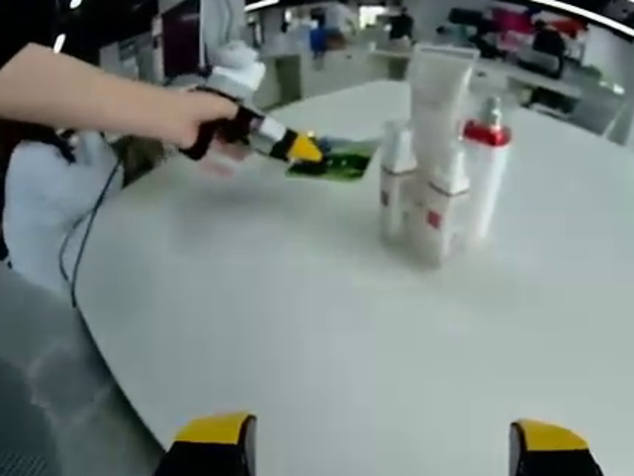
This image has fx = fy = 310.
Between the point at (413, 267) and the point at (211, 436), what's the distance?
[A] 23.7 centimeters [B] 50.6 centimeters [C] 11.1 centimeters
A
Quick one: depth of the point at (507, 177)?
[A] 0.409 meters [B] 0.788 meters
A
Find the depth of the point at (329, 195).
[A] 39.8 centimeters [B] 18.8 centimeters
A
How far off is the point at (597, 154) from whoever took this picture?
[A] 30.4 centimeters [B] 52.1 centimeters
B
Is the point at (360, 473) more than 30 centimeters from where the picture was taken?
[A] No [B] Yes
A
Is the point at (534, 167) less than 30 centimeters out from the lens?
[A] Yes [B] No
B
